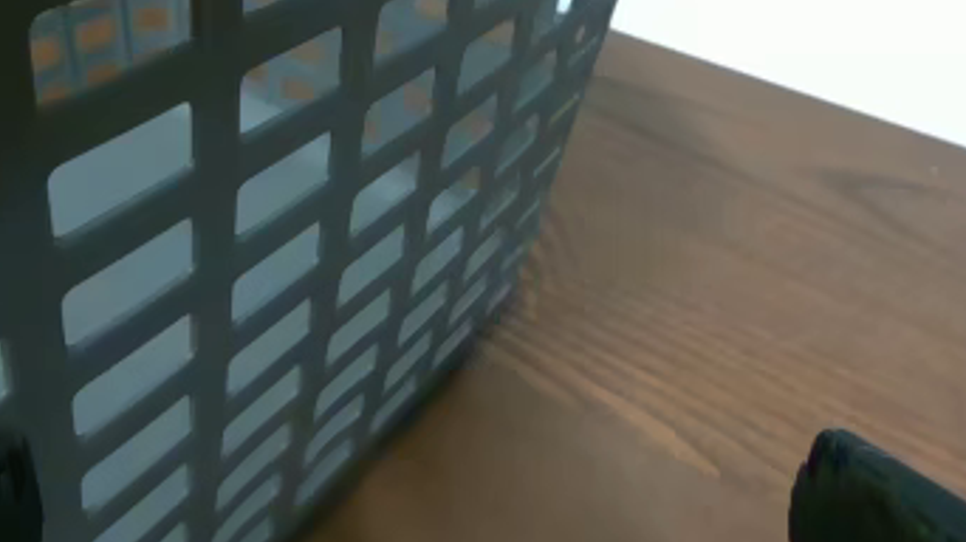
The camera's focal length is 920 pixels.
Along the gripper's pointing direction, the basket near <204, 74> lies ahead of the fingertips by 2.2in.
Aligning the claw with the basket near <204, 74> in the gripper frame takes 1.2in left and 0.9in up.
